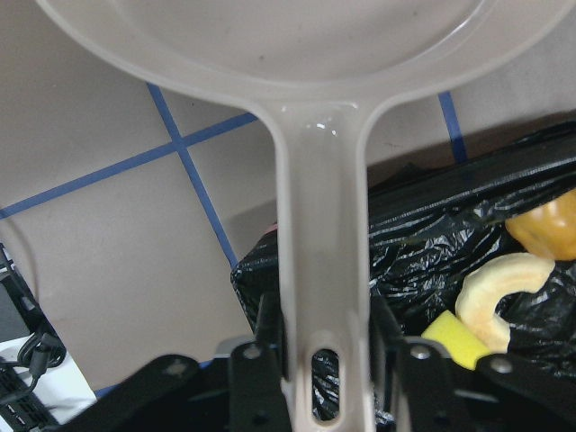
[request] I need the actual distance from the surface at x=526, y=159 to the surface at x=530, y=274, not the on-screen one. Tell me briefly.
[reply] It's about 12.6 cm.
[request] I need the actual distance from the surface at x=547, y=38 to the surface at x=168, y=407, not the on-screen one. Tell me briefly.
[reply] It's about 38.4 cm.
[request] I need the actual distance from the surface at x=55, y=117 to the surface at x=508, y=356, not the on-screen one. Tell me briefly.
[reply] It's about 43.4 cm.
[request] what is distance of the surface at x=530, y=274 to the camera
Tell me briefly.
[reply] Roughly 37.7 cm from the viewpoint.
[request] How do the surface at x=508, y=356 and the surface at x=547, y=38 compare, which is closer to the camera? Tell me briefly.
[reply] The surface at x=508, y=356 is nearer.
